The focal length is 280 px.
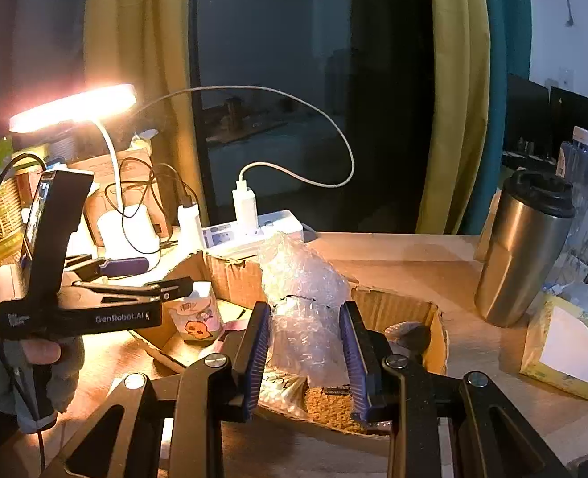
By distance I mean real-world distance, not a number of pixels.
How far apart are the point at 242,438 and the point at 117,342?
18.6 centimetres

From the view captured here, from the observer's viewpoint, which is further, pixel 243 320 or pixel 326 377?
pixel 243 320

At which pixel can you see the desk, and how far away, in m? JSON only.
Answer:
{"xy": [476, 346], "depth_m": 0.226}

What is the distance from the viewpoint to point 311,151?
717 mm

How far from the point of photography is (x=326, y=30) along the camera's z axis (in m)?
0.59

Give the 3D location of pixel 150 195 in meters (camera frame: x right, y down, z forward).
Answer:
(-0.237, -0.070, 0.406)

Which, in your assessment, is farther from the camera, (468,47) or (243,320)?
(468,47)

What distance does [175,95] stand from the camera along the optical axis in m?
0.40

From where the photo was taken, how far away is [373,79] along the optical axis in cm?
68.3

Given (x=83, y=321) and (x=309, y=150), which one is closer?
(x=83, y=321)

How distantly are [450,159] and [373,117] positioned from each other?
10.27 inches

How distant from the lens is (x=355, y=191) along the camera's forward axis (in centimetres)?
82.7

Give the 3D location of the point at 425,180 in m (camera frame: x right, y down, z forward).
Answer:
(0.413, -0.184, 0.783)

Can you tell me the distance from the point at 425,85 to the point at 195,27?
68.8cm

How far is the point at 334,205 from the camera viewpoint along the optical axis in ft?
2.73

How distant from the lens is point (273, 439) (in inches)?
7.02

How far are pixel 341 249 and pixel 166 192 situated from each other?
1.038 ft

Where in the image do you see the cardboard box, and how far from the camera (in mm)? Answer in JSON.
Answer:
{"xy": [440, 338], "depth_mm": 177}

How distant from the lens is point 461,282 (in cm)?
31.2
